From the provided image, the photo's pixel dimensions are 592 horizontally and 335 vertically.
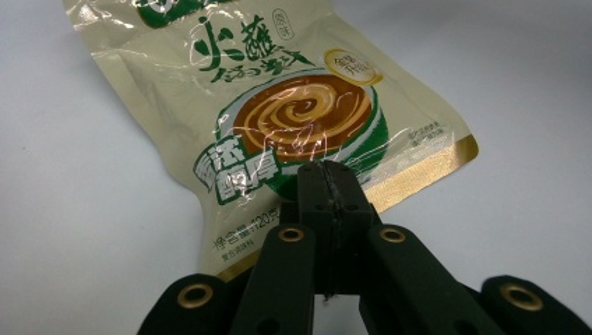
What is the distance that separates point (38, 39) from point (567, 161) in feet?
0.934

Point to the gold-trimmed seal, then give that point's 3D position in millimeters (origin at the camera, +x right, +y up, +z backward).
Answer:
(426, 173), at (53, -2, -122)

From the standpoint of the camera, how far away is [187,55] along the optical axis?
0.493 feet

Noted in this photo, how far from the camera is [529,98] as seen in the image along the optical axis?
0.151 m

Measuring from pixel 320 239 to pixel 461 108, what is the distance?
11.6 cm

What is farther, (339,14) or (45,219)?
(339,14)

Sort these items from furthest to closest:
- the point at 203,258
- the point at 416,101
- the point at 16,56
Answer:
the point at 16,56, the point at 416,101, the point at 203,258

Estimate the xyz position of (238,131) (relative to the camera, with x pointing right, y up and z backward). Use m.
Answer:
(-0.022, 0.013, -0.112)

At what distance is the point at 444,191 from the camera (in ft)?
0.407

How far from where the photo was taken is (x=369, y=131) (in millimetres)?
119

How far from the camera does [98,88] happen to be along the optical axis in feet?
0.514

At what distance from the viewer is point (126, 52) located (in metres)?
0.148

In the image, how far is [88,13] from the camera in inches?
5.73

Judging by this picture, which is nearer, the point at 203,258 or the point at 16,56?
the point at 203,258

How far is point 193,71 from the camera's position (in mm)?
147

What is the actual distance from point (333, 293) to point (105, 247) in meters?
0.088

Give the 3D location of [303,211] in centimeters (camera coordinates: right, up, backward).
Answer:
(0.2, -1.0, -7.3)

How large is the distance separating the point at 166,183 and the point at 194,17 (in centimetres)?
8.8
